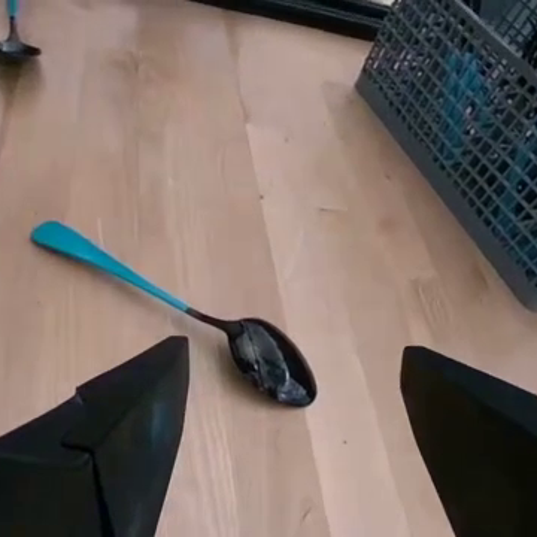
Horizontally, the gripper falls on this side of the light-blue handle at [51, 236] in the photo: right
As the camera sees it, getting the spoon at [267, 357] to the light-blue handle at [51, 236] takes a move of 5.2 inches left, 2.8 inches up and 0.7 inches forward.
